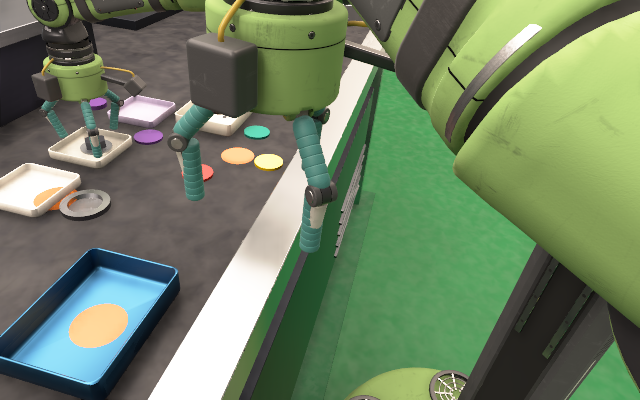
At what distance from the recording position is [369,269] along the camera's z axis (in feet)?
5.823

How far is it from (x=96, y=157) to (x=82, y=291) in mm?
286

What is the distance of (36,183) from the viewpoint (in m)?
0.687

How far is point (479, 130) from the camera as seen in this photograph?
11.6cm

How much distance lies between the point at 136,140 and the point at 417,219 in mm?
1506

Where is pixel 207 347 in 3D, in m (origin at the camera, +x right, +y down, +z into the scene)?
(-0.106, 0.139, 0.415)

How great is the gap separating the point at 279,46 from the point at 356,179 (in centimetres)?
145.9

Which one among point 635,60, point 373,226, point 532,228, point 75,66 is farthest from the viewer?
point 373,226

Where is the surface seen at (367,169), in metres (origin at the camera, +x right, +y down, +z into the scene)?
(0.259, -0.166, 2.402)

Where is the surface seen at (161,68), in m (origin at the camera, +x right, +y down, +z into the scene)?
(-0.406, -0.337, 1.128)

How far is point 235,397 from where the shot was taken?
42.2 centimetres

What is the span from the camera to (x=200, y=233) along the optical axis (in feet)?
2.076

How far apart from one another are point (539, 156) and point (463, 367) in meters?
1.509

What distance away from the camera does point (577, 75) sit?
9.9cm

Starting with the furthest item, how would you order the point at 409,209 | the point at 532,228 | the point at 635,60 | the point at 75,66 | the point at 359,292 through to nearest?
the point at 409,209, the point at 359,292, the point at 75,66, the point at 532,228, the point at 635,60

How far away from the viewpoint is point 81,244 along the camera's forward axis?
0.593 metres

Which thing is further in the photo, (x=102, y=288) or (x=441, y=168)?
(x=441, y=168)

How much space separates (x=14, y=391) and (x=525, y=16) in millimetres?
522

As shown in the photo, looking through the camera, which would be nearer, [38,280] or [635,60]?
[635,60]

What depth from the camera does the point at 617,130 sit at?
0.318ft

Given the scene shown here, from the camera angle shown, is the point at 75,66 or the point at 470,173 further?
the point at 75,66

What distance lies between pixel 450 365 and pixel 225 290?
1196 mm

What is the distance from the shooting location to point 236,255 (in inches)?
20.39
